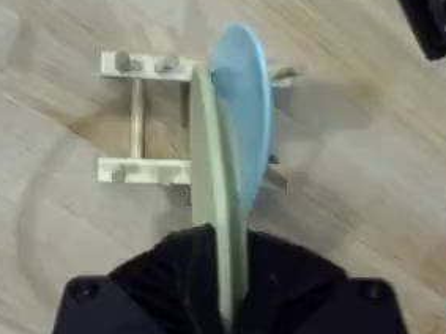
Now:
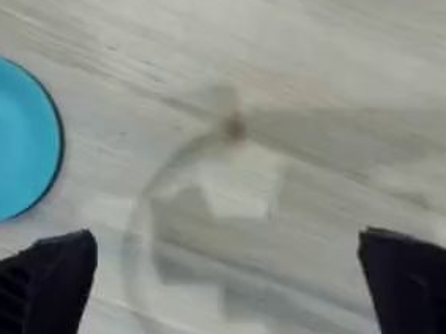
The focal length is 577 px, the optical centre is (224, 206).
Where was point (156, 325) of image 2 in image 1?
out of view
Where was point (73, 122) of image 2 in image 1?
out of view
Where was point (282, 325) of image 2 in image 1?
out of view
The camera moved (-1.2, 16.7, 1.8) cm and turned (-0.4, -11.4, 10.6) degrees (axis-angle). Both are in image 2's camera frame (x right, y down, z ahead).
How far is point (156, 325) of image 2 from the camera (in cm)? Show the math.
Same point in image 1: out of view, so can't triangulate
Depth: about 41.6 cm
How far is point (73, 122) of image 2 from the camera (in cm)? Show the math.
Same point in image 1: out of view, so can't triangulate
Depth: about 39.6 cm
